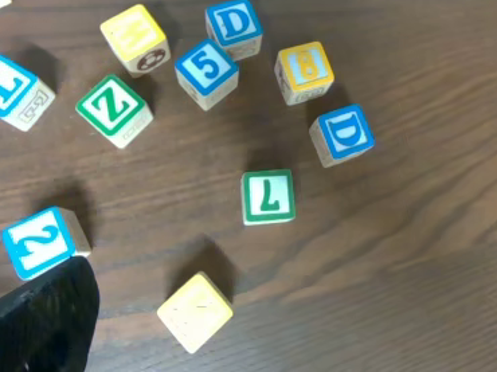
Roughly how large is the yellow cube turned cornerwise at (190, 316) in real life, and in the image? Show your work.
True size ≈ 3.2 cm
Edges: (172, 332), (219, 292)
Apparent size = √((219 - 172)² + (332 - 292)²) = 62 px
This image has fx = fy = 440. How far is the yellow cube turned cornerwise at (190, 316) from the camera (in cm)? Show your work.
Depth = focal length · true size / apparent size = 440 · 3.2 / 62 = 22.7 cm
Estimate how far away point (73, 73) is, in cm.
29.1
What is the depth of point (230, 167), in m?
0.294
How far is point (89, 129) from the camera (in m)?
0.283
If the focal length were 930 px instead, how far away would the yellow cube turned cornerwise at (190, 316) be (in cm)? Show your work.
Depth = focal length · true size / apparent size = 930 · 3.2 / 62 = 48.0 cm
